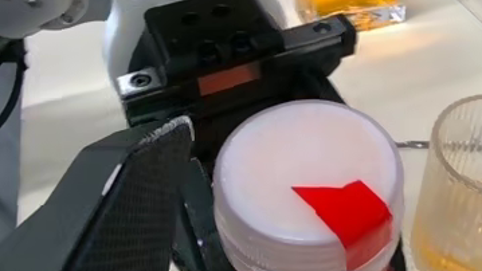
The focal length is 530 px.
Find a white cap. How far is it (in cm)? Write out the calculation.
Location: (306, 144)
Edge pixels: (215, 203), (402, 196)
Apparent size = √((402 − 215)² + (203 − 196)²) = 187 px
True size ≈ 3.2 cm
Depth = focal length × true size / apparent size = 530 × 3.2 / 187 = 9.1 cm
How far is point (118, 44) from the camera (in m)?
0.161
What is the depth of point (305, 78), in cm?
16.8
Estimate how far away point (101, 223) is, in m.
0.065
